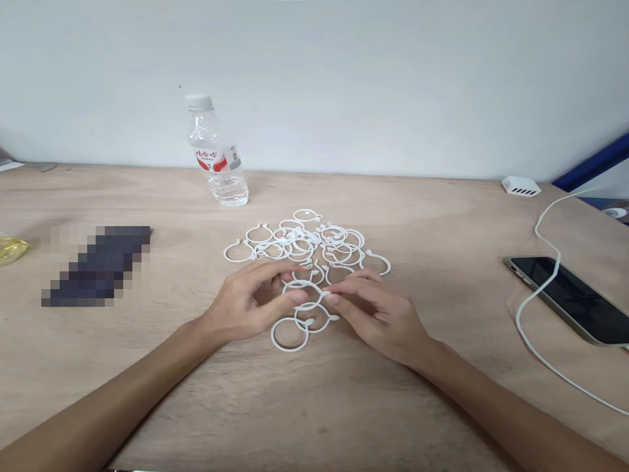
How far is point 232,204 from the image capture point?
16.10 inches

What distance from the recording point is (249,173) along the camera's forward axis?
1.659 ft

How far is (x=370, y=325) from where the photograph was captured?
197 mm

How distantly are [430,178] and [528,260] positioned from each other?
0.328m

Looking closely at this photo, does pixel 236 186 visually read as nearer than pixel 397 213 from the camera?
Yes

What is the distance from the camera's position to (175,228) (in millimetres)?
341

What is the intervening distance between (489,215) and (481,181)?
7.71 inches

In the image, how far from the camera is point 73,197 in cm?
38.3

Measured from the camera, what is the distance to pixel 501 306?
1.001 feet

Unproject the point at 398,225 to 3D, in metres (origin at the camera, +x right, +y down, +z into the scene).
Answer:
(0.158, -0.028, 0.409)

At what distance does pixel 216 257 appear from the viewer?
0.304 meters

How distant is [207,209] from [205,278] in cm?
20.1

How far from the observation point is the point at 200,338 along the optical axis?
0.183 metres

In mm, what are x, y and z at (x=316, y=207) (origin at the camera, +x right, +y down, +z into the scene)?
(1, -80, 426)

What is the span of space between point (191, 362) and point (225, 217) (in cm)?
28.6

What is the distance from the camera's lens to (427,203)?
476 millimetres

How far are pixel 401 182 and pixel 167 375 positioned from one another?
0.622m

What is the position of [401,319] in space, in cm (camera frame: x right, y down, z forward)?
(7.6, 9.8, 19.2)

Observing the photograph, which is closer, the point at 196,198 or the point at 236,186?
the point at 236,186

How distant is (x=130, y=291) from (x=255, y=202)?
28.7 cm
